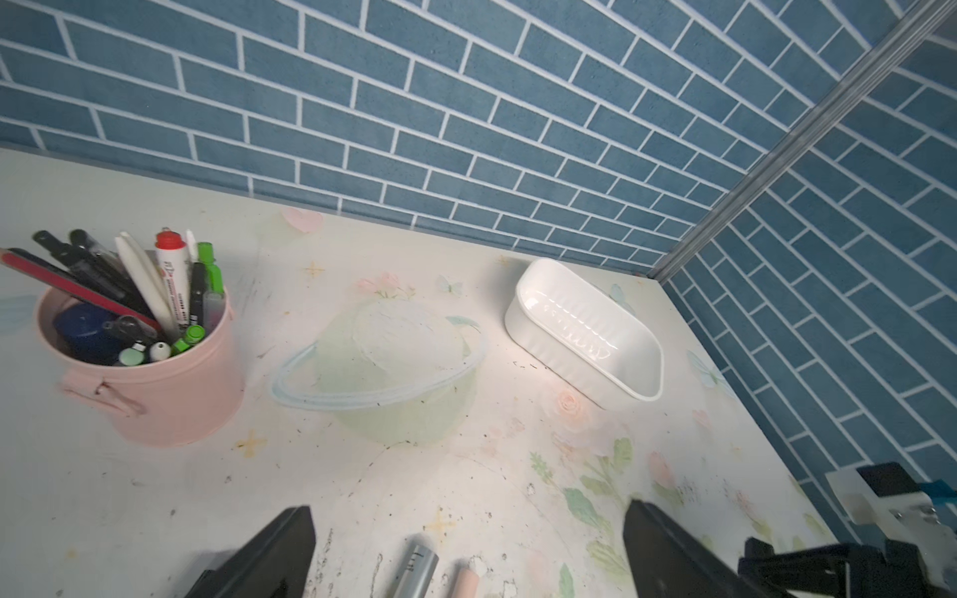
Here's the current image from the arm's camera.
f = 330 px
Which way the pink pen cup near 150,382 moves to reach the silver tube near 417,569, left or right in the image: right.
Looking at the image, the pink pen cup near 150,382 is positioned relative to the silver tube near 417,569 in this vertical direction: up.
